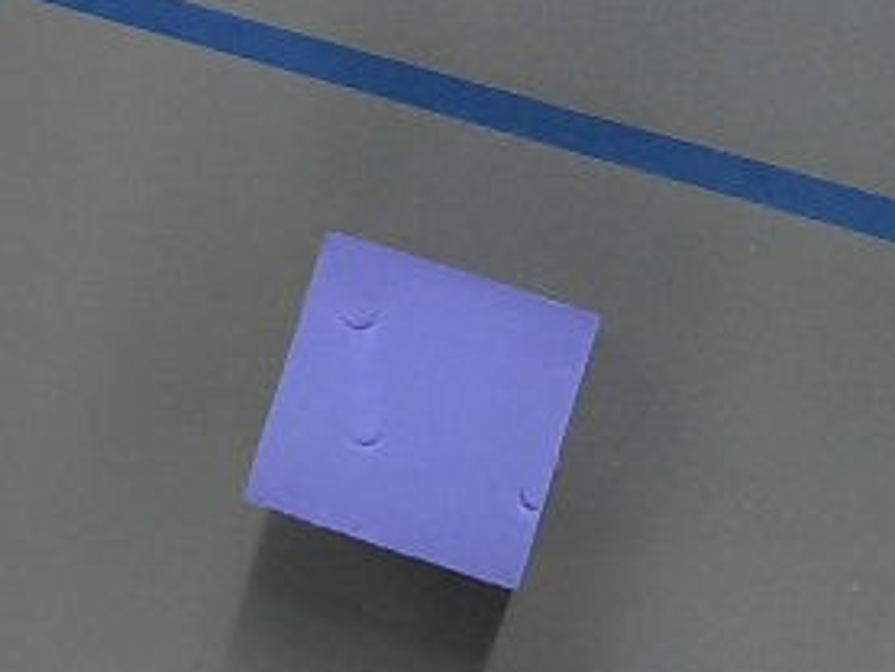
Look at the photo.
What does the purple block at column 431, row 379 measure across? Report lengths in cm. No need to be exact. ~6 cm
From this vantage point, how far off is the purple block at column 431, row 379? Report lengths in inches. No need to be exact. ~12 in
